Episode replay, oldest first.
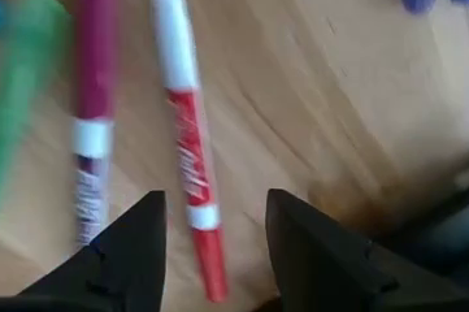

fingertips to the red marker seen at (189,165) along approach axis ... 1.9 in.
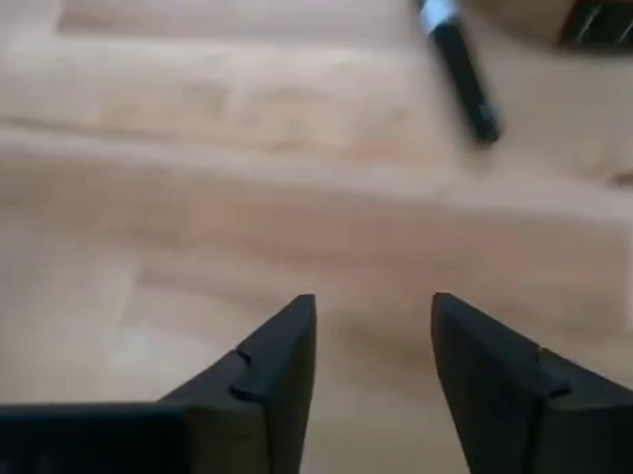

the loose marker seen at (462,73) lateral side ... Right.
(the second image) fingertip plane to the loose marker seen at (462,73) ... 2.7 in.
